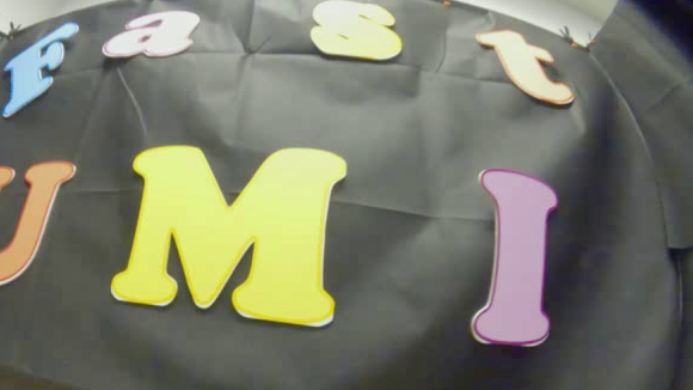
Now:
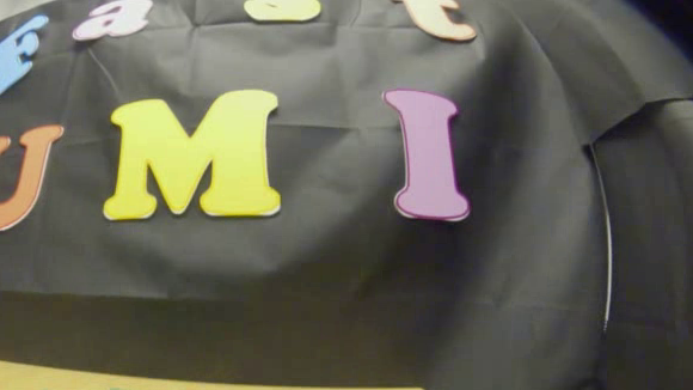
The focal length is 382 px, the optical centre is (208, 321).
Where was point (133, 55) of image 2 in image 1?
[169, 83]
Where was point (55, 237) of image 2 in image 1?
[52, 307]
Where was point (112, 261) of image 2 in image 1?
[116, 352]
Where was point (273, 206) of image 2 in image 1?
[323, 315]
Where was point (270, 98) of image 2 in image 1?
[338, 165]
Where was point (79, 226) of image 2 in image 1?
[81, 300]
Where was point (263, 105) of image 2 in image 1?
[328, 174]
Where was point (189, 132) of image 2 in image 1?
[229, 197]
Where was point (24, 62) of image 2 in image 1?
[44, 77]
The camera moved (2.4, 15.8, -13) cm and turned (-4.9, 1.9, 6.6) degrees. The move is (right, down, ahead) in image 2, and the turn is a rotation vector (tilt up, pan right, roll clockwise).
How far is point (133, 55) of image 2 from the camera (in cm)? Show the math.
In image 1: (169, 83)
Lens distortion: too large to triangulate
Depth by eye ~ 71.7 cm
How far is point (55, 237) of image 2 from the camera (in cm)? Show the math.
In image 1: (52, 307)
Lens distortion: too large to triangulate
Depth by eye ~ 75.2 cm
